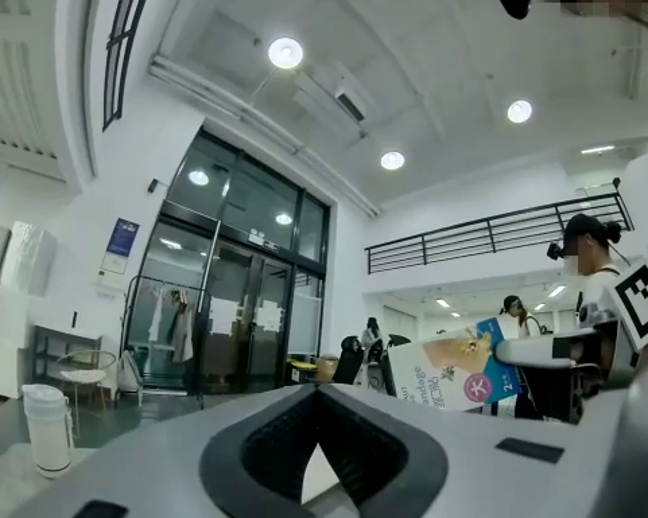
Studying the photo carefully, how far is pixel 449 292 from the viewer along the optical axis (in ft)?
13.700

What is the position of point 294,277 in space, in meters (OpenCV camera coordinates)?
(-0.553, 0.348, 3.748)

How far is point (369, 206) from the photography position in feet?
17.419

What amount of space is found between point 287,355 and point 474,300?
5227 mm

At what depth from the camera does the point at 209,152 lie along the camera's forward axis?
3.073 m

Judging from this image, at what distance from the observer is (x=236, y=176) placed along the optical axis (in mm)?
3390

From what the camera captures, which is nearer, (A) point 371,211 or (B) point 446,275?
(B) point 446,275

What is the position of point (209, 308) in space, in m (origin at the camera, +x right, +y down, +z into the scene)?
(-1.603, 0.669, 2.544)

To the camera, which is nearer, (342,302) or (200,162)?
(200,162)

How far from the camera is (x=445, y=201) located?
436.1 cm

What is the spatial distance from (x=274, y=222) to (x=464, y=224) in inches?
150.23

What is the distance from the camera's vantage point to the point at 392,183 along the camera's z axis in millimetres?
5426

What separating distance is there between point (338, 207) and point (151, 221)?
12.531 feet

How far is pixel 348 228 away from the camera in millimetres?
5000

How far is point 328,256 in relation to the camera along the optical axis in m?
4.576

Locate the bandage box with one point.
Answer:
(470, 369)

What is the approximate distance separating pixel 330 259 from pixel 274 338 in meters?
2.108

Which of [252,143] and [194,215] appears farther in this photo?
[252,143]
